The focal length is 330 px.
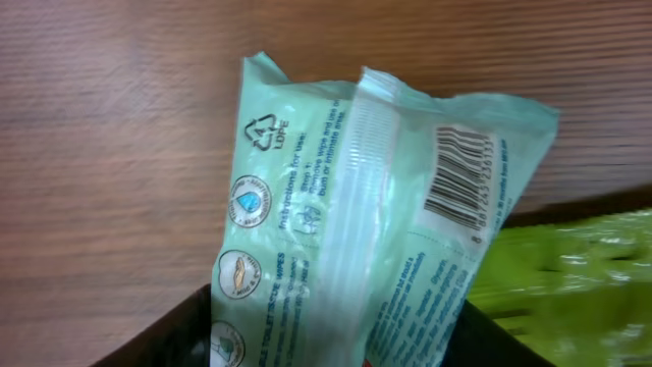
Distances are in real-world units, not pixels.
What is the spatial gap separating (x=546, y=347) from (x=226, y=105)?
0.402 ft

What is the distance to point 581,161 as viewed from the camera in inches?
4.23

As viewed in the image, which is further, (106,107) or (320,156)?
(106,107)

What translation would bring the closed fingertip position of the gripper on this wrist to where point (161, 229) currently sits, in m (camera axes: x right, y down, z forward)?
(-0.055, -0.018, 0.016)

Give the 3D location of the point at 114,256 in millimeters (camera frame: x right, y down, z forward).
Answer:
(-73, 25, 112)

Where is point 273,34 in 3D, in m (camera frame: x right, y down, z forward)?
(-0.017, -0.046, 0.102)

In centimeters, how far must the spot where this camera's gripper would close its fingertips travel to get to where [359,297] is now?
2.3

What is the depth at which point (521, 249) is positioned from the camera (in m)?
0.10

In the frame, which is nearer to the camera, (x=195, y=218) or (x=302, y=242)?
(x=302, y=242)

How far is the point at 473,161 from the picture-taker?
0.247ft

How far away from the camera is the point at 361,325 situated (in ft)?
0.25

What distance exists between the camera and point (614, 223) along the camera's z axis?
98 mm

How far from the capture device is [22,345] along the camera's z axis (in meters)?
0.12

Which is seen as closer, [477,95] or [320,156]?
[320,156]

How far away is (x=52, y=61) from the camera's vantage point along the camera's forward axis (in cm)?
10.3

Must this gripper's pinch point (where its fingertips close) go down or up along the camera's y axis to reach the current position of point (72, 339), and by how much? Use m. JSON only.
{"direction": "down", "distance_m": 0.022}

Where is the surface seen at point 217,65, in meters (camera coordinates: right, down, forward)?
(-0.034, -0.037, 0.103)

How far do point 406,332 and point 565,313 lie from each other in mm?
60

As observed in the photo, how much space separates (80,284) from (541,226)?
154 mm

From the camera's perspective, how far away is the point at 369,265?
0.244ft

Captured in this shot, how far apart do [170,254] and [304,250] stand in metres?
0.06

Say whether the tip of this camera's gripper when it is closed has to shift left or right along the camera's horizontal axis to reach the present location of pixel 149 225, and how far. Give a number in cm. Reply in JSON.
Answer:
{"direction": "left", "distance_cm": 5.9}

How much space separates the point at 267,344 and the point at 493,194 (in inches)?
2.47

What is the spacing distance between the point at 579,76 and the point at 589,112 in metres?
0.01

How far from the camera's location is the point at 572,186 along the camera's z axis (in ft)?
0.36
